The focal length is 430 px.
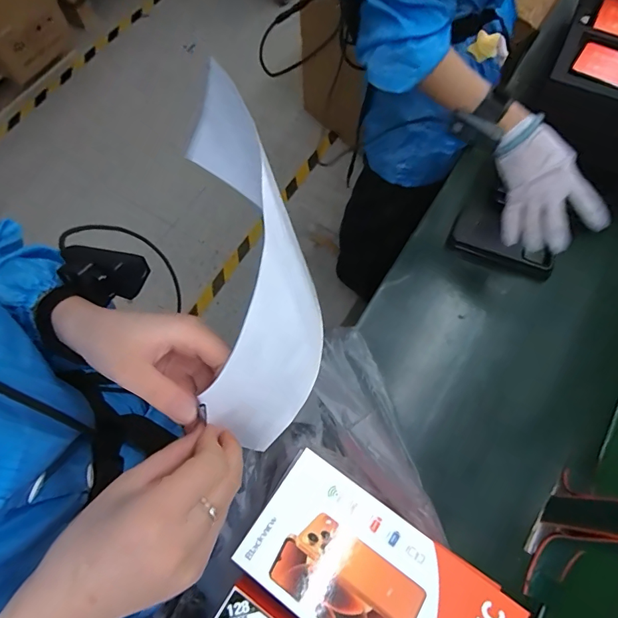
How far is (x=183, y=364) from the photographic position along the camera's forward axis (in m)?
0.307

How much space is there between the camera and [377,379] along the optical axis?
64.7 centimetres

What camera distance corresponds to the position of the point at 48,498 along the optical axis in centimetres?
31.2

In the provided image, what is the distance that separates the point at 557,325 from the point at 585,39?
44.8 centimetres

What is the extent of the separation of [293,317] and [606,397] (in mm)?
576

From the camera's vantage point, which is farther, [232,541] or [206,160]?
[232,541]

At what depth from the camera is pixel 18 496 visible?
0.265 metres

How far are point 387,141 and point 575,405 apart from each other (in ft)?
1.794

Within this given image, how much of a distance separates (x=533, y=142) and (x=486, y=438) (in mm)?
422

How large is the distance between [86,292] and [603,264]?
77.2 centimetres

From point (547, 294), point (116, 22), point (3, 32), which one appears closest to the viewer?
point (547, 294)

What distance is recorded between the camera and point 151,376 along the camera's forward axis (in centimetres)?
26.1

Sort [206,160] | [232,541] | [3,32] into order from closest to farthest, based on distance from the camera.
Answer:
[206,160], [232,541], [3,32]

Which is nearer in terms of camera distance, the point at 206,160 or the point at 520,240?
the point at 206,160

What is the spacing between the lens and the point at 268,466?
597mm

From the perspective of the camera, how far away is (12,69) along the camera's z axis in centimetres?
164.1

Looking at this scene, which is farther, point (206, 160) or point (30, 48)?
point (30, 48)

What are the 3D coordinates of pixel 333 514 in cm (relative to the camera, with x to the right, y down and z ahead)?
(1.8, 14.6, 30.7)

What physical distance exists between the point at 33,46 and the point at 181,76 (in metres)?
0.603

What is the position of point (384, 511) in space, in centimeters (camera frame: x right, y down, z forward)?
(5.4, 14.5, 30.8)

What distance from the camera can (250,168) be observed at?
34.8 centimetres

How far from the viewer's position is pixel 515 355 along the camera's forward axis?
0.676 metres

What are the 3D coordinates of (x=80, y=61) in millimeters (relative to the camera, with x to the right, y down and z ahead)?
(-1010, -1096, 1904)
